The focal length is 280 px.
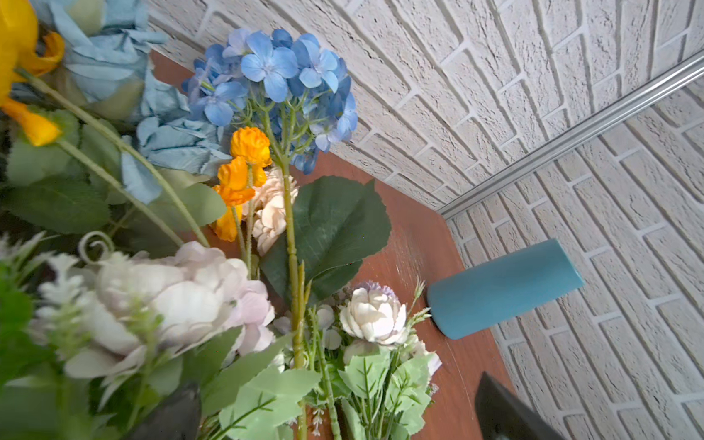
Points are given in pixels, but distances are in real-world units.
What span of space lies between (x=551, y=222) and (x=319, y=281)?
68.3 centimetres

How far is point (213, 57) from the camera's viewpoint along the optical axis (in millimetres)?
246

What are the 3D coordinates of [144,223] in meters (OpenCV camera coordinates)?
(-0.134, 0.002, 0.174)

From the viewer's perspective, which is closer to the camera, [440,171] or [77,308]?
[77,308]

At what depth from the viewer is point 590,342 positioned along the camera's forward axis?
1.983 ft

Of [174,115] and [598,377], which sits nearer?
[174,115]

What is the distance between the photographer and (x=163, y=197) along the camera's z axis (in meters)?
0.18

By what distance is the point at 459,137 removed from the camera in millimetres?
627

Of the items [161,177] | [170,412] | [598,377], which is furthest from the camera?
[598,377]

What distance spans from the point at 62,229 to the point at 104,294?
64 millimetres

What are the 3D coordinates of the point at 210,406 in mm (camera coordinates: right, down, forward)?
(-56, 69, 106)

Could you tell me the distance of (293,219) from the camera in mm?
264

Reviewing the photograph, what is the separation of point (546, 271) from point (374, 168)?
0.36m

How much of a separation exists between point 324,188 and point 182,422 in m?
0.23

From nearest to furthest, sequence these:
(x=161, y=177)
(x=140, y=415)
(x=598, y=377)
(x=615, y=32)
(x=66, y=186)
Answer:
(x=140, y=415)
(x=66, y=186)
(x=161, y=177)
(x=615, y=32)
(x=598, y=377)

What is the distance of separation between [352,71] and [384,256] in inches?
10.97

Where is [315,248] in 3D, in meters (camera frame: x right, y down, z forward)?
(-0.034, 0.025, 0.257)

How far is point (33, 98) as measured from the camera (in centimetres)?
13.4

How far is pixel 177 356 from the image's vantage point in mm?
102

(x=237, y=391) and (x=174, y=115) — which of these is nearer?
(x=237, y=391)

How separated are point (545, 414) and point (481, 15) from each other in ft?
2.46

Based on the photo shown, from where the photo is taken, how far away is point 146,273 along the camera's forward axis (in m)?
0.10

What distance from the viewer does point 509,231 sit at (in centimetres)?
75.7
